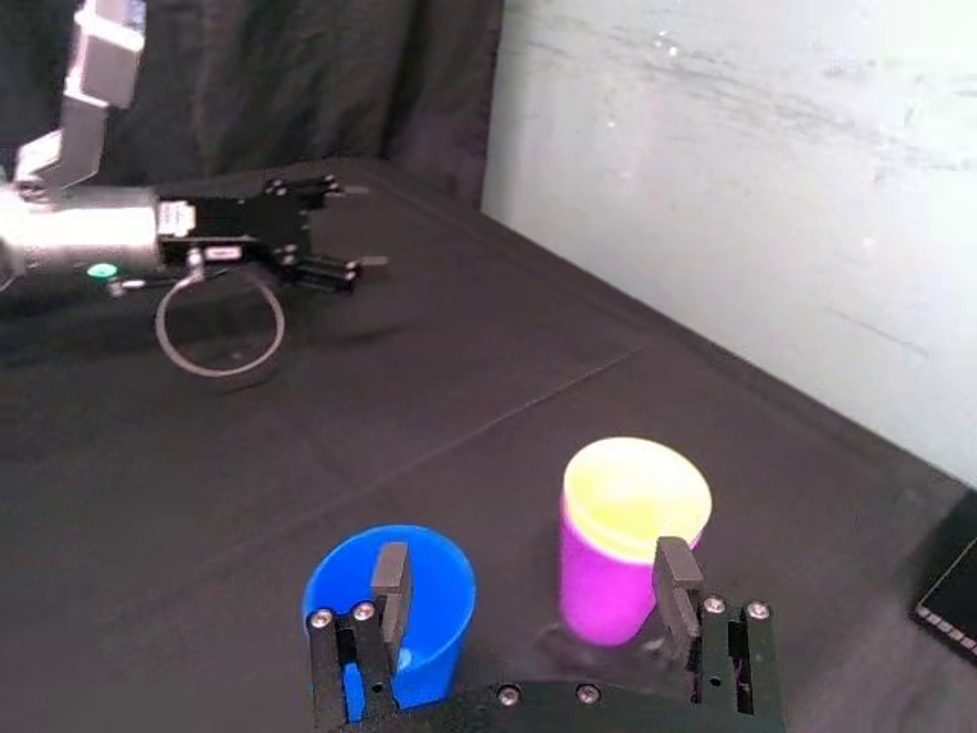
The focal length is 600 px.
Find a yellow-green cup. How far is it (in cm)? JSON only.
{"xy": [635, 495], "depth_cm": 27.0}
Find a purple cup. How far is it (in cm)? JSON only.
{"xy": [602, 587], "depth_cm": 26.9}
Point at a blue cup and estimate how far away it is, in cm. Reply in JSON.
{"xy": [440, 600], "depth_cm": 26.6}
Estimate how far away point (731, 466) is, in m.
0.420
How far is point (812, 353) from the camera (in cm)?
74.8
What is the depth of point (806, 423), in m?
0.463
